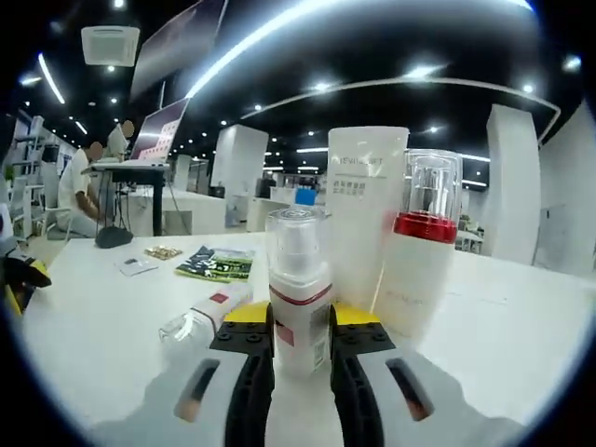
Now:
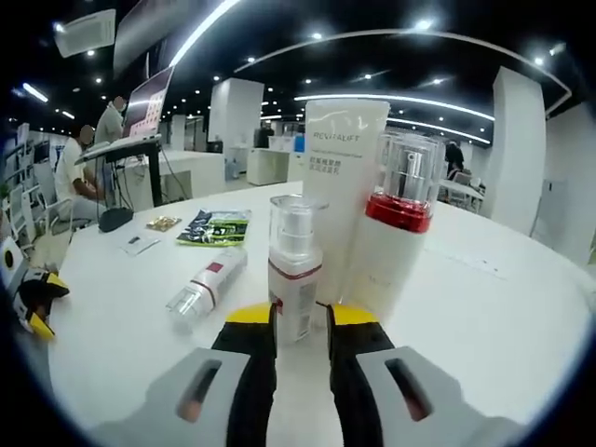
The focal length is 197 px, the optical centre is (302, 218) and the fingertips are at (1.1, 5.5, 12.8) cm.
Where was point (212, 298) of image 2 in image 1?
[214, 328]
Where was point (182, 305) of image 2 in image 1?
[179, 331]
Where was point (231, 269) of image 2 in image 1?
[236, 303]
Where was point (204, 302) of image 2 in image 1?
[204, 331]
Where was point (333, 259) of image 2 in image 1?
[359, 285]
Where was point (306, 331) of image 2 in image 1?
[321, 360]
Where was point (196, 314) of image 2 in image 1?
[193, 342]
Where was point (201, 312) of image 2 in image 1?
[200, 341]
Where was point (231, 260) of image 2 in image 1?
[236, 294]
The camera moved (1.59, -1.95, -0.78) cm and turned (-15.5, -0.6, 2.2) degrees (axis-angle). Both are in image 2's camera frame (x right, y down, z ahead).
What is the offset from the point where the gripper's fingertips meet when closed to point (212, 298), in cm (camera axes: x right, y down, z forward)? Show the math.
In image 1: (214, 328)
Lens distortion: too large to triangulate
Estimated depth ≈ 15.9 cm
Right of the camera ≈ -8.3 cm
Down from the camera ≈ 7.5 cm
Offset = (right, down, depth) − fingertips = (-8.3, 7.5, 15.9) − (1.1, 5.5, 12.8) = (-9.4, 2.0, 3.1) cm
Would closing now pinch that exact spot? no
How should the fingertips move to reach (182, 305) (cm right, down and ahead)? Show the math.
In image 1: (179, 331)
Lens distortion: too large to triangulate
Estimated depth ≈ 13.3 cm
Right of the camera ≈ -10.1 cm
Down from the camera ≈ 7.4 cm
Offset = (right, down, depth) − fingertips = (-10.1, 7.4, 13.3) − (1.1, 5.5, 12.8) = (-11.2, 1.9, 0.5) cm
Would closing now pinch that exact spot? no
